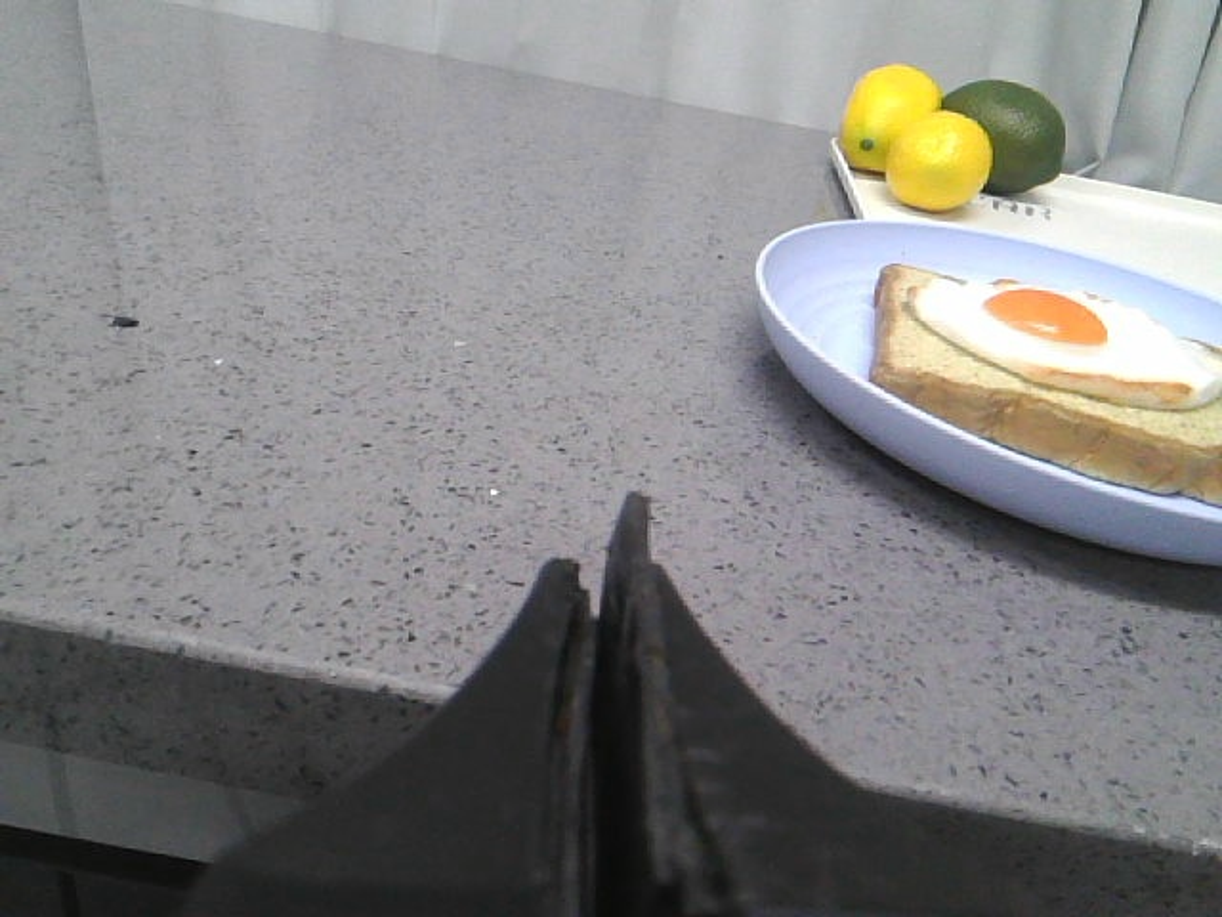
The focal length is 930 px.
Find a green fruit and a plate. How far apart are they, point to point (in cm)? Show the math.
Green fruit: at (1024, 125), depth ≈ 59.5 cm
Plate: at (816, 272), depth ≈ 38.4 cm
Difference in the image plane ≈ 21.6 cm
Depth difference = 59.5 - 38.4 = 21.1 cm
Straight-line distance = √(difference in the image plane² + depth difference²) = √(21.6² + 21.1²) = 30.2 cm
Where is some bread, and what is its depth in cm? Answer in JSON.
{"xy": [1138, 447], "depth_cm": 28.7}
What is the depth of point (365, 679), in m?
0.185
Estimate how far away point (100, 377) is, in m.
0.263
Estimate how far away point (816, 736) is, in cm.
19.0
